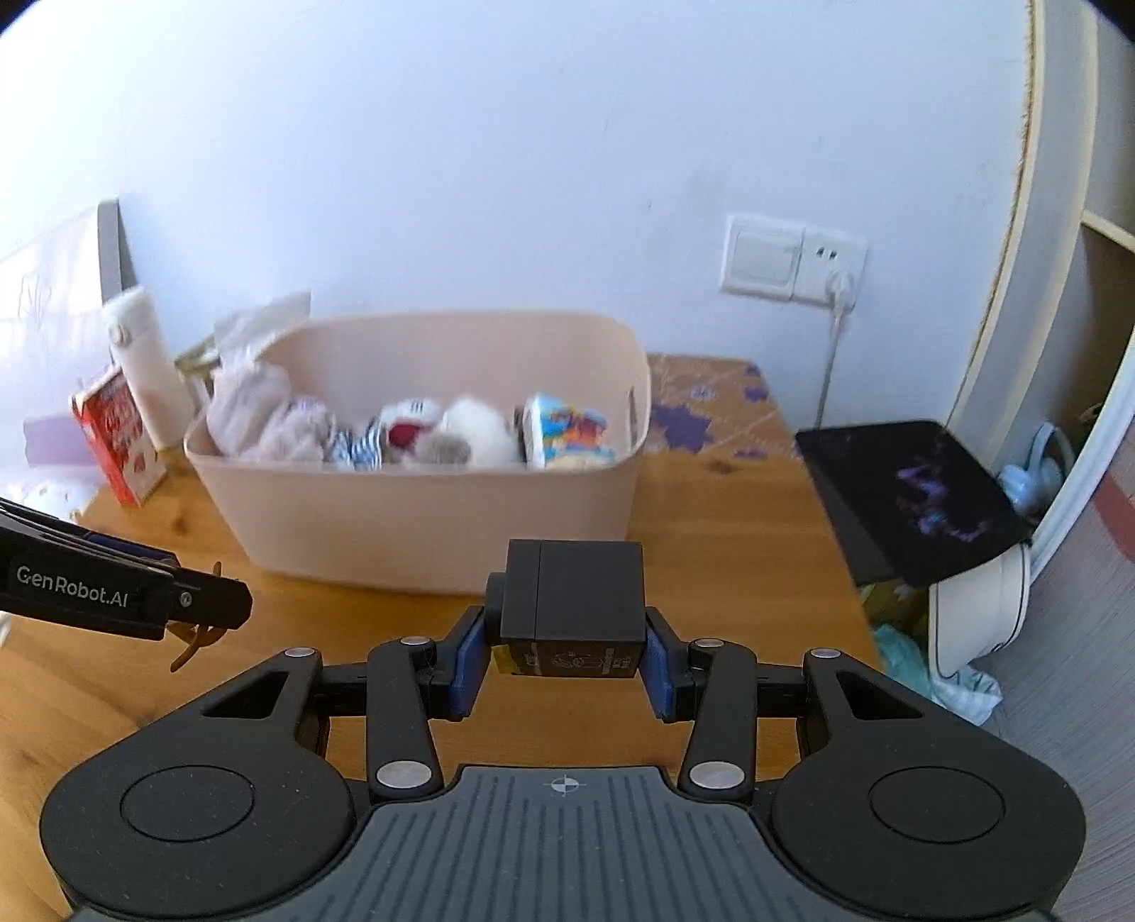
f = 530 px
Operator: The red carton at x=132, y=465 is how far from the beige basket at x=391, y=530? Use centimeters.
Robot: ~33.8 cm
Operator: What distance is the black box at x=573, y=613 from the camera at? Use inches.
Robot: It's 4.5 in away.
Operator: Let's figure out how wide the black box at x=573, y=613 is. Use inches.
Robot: 1.2 in, roughly.
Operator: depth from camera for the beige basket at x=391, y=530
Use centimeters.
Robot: Around 27.8 cm.
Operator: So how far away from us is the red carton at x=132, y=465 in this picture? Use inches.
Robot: Close to 15.0 in.
